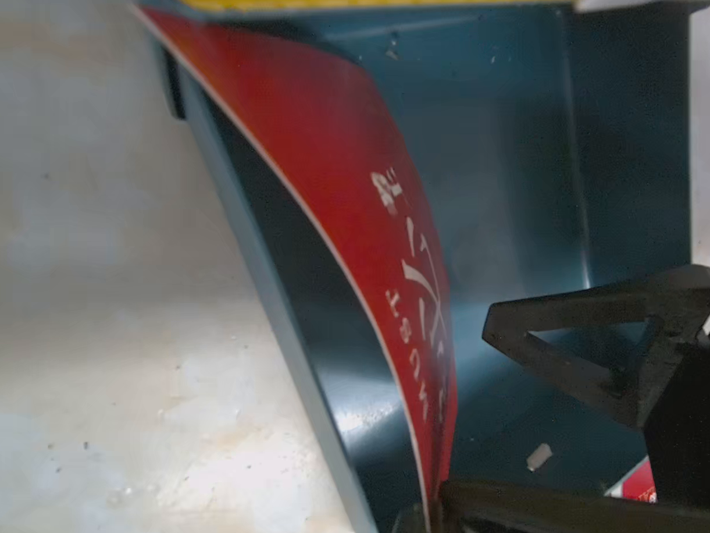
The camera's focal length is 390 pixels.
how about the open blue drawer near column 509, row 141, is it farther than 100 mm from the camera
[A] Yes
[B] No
[A] Yes
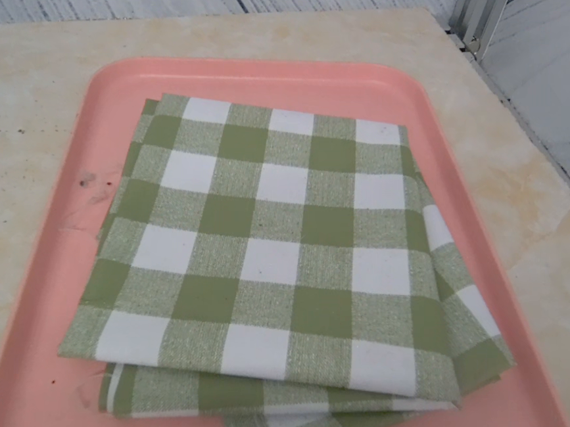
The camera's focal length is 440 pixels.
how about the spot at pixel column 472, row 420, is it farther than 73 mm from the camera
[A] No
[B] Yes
[B] Yes
